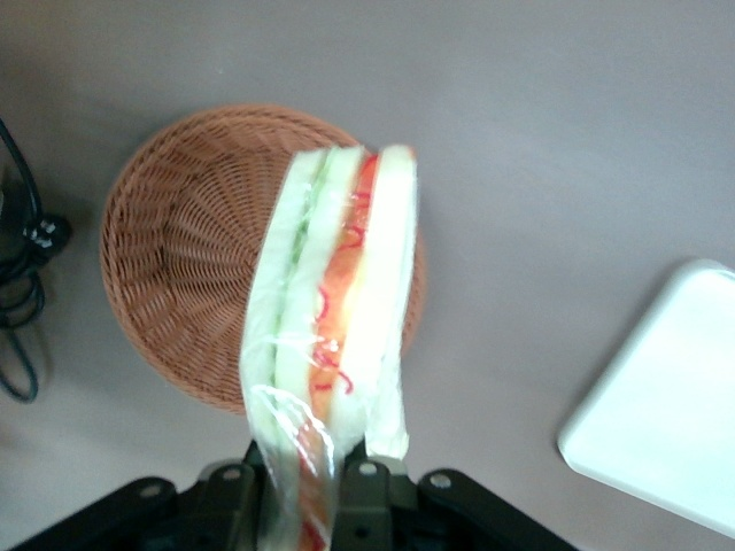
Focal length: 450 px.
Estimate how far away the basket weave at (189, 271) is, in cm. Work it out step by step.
Physical span ≈ 25.6 cm
Edge pixels: (151, 363), (260, 106)
Span in the image = sqrt((260 - 151)^2 + (363 - 106)^2) = 279 px
Depth = focal length * physical span / span in the image = 450 * 25.6 / 279 = 41.3 cm
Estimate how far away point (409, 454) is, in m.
0.514
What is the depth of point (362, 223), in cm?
15.0
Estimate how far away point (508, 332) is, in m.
0.464
